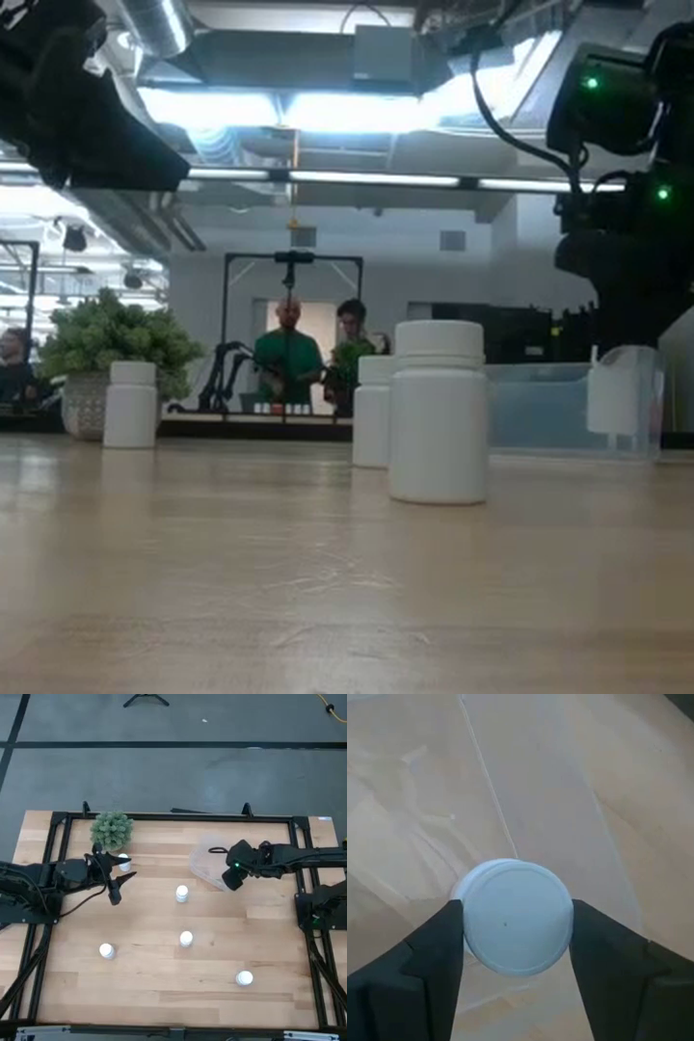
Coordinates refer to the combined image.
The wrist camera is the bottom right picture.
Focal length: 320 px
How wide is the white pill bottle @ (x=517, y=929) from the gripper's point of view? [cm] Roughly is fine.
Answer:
Around 3 cm across.
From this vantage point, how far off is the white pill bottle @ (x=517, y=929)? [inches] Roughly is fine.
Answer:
The camera is 4 in from the white pill bottle @ (x=517, y=929).
